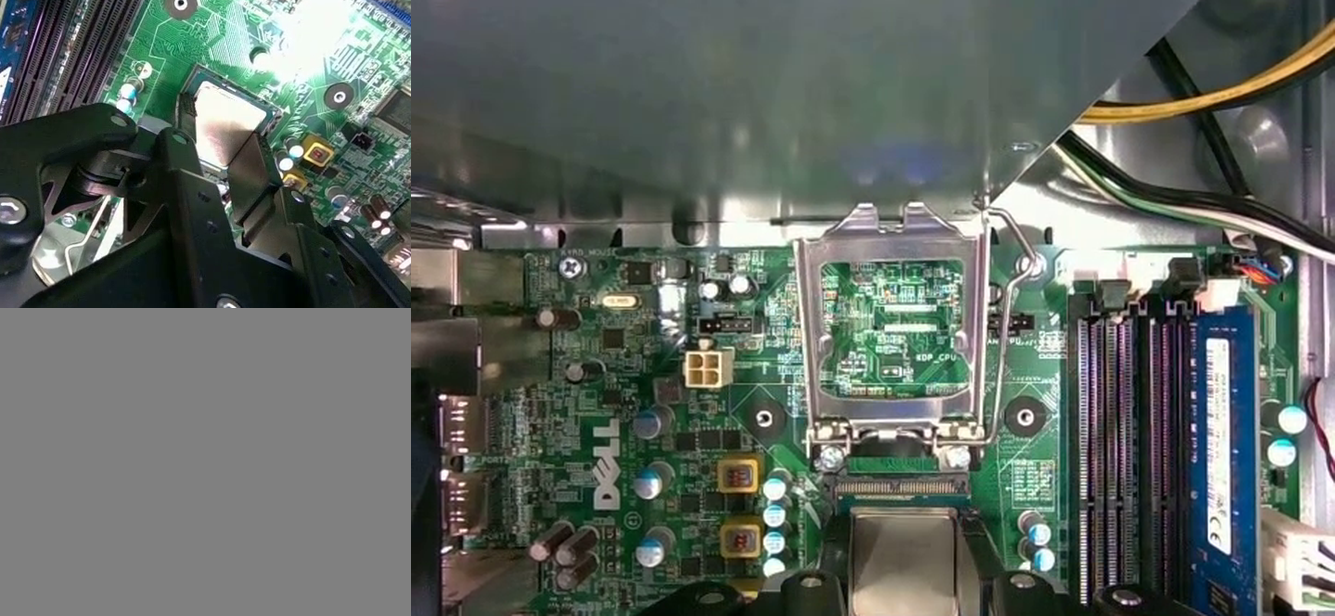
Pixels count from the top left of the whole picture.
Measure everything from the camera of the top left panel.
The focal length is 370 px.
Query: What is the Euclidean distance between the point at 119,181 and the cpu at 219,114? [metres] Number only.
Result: 0.058
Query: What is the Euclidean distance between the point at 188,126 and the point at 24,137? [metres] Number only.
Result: 0.057
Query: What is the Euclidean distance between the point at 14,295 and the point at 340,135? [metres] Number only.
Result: 0.143
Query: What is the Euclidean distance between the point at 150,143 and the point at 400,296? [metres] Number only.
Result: 0.086
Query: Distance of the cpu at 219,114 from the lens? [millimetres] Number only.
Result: 153
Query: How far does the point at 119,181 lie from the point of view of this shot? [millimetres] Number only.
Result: 111
